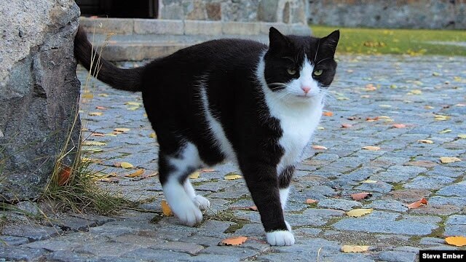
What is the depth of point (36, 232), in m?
3.20
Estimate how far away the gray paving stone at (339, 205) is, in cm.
398.6
